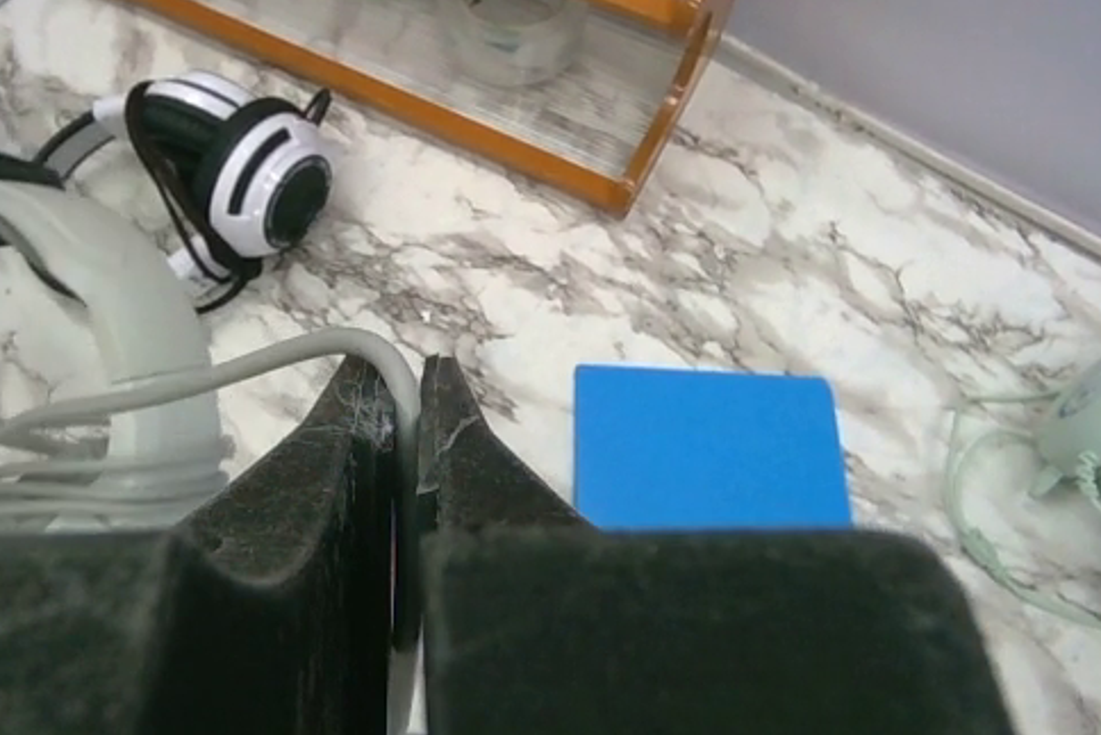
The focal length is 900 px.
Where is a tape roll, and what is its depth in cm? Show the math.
Pixel: (510, 26)
Edge pixels: (441, 7), (576, 54)
Size in pixels = √((576 − 441)² + (54 − 7)²) = 143 px
Physical size ≈ 10.5 cm
Distance from the camera = focal length × physical size ÷ size in pixels = 900 × 10.5 ÷ 143 = 66.1 cm
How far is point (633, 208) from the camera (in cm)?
63.1
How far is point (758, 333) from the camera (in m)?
0.583
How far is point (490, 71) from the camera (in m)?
0.660
